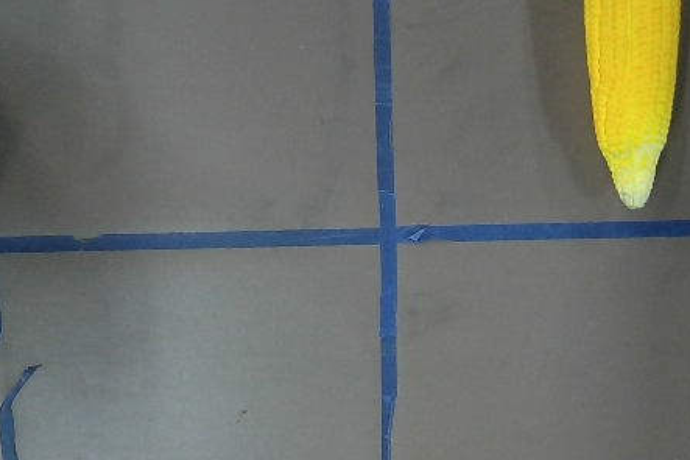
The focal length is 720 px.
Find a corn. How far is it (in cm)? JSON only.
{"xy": [631, 74], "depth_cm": 38.2}
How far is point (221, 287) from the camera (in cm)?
44.5
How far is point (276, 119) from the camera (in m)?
0.425
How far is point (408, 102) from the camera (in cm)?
42.4
